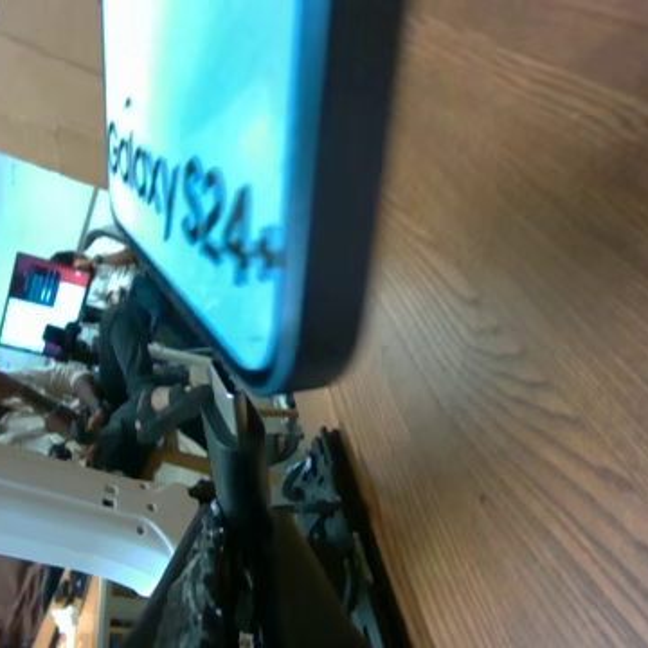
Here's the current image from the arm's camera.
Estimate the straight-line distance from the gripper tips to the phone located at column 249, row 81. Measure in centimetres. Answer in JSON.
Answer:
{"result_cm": 7.2}
